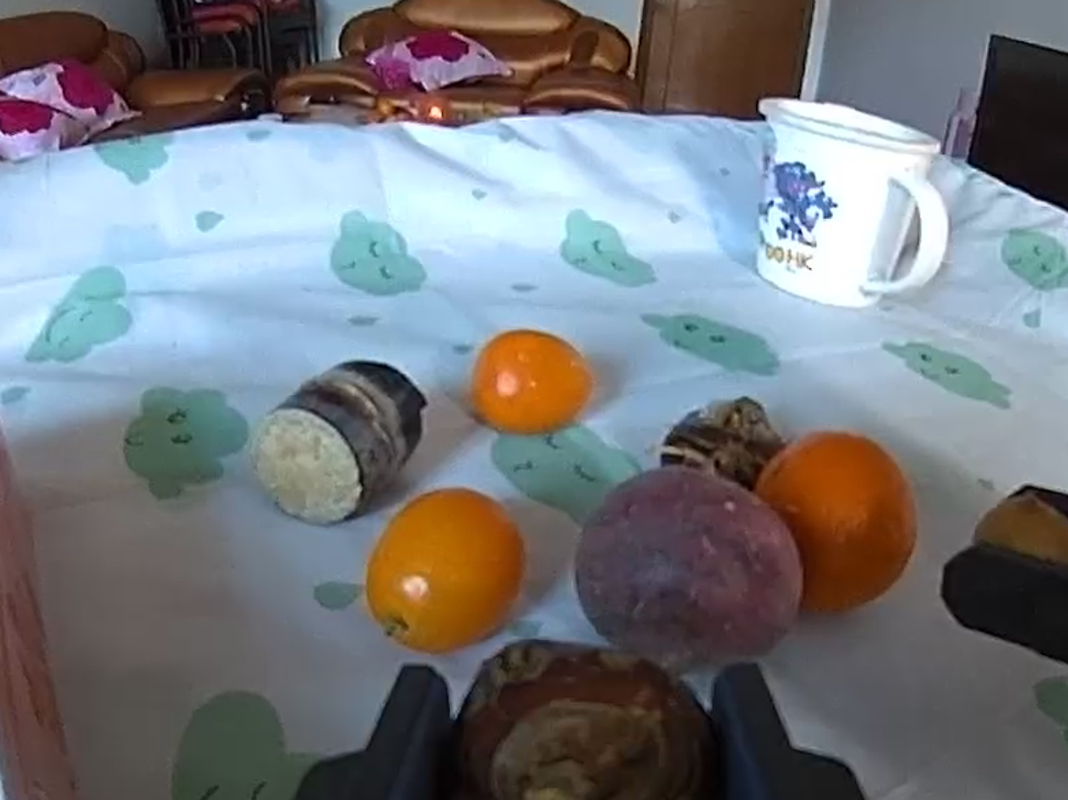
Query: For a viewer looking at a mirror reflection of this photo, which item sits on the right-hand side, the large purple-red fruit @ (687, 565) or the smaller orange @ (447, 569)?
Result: the smaller orange
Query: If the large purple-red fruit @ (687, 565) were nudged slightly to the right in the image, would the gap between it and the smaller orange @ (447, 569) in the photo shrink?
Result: no
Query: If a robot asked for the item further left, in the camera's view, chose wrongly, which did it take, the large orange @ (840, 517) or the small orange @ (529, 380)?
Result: the large orange
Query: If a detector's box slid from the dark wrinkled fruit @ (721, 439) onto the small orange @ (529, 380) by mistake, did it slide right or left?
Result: left
